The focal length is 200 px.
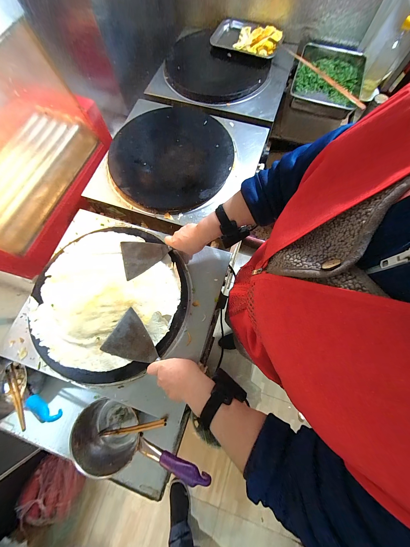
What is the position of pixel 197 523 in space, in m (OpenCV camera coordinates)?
(-0.039, 1.259, 0.995)

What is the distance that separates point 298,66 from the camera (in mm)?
745

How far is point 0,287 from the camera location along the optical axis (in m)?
0.672

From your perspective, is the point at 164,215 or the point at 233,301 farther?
the point at 164,215

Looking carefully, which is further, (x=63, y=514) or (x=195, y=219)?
(x=63, y=514)

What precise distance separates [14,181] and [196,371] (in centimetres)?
76.6

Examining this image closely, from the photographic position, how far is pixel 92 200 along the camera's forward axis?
61.5cm

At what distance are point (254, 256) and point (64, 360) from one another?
0.490 metres

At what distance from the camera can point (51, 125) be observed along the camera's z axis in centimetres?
64.5

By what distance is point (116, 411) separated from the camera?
0.562 metres

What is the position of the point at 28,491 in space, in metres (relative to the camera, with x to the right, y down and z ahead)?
(-0.833, 1.028, 0.930)

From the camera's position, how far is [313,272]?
20.0 centimetres

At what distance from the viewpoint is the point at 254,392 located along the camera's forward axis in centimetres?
96.1

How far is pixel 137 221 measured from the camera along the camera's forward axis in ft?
2.120

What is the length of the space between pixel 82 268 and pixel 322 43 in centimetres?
115.5

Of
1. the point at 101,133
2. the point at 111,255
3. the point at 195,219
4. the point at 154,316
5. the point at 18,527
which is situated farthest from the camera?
the point at 18,527

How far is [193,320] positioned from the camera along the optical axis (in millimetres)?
514

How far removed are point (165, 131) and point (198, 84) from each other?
248mm

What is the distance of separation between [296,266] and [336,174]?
0.116m

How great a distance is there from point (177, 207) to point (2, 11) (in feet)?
1.681

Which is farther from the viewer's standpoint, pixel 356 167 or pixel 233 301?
pixel 233 301

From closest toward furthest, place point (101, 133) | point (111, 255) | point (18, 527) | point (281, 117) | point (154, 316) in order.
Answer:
point (154, 316) < point (111, 255) < point (101, 133) < point (281, 117) < point (18, 527)

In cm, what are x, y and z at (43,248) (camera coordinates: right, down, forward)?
(-49.1, -7.4, 59.7)
